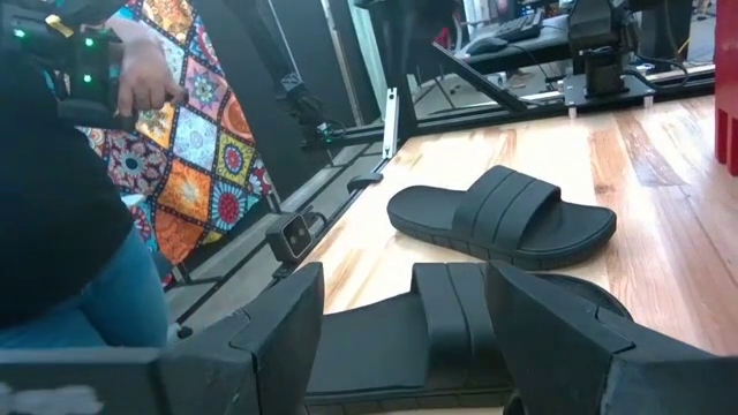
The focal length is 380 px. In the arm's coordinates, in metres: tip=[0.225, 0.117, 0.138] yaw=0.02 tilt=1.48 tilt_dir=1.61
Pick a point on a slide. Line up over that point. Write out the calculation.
Slide: pixel (505, 220)
Where the gripper would land: below the picture
Offset right in the picture ≈ 0.086 m
Offset up in the picture ≈ 0.211 m
Picture right, in the arm's axes = (cos(yaw), sin(yaw)) = (cos(0.02), sin(0.02)) = (1.000, 0.020)
Picture up, in the arm's axes = (-sin(yaw), cos(yaw)) = (-0.020, 1.000)
Move = offset right × picture right + offset up × picture up = 0.086 × (1.000, 0.020) + 0.211 × (-0.020, 1.000) = (0.082, 0.213) m
Target = tip + move = (0.225, 0.117) + (0.082, 0.213) = (0.307, 0.330) m
Distance to move = √(0.082² + 0.213²) = 0.228 m
Already lined up (within 0.02 m)? 0.228 ≥ 0.02, so no
